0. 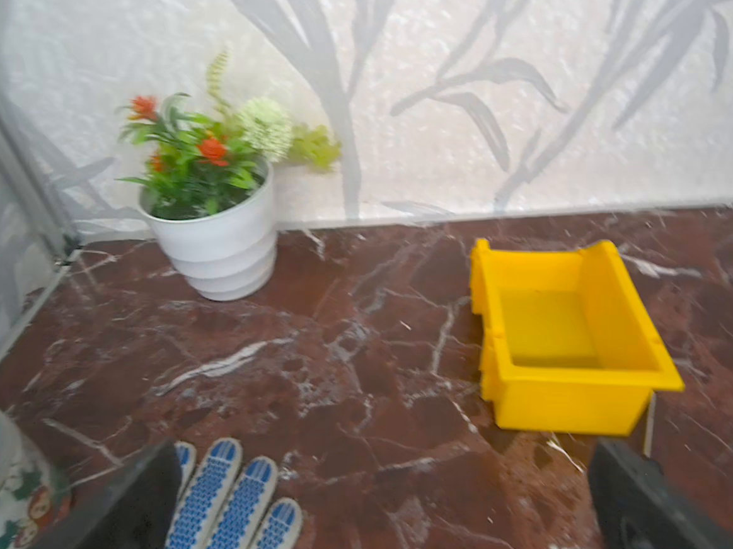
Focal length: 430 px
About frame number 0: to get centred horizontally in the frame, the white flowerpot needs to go right.
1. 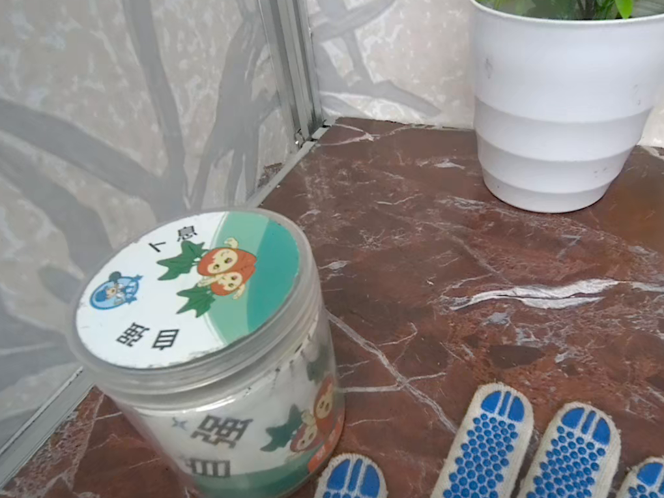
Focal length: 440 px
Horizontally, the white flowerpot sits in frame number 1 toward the right.
